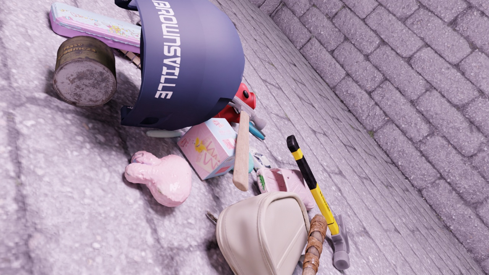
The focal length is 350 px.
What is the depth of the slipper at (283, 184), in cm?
82.7
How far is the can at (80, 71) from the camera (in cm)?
56.1
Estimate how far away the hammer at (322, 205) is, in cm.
82.7
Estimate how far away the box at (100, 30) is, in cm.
73.1
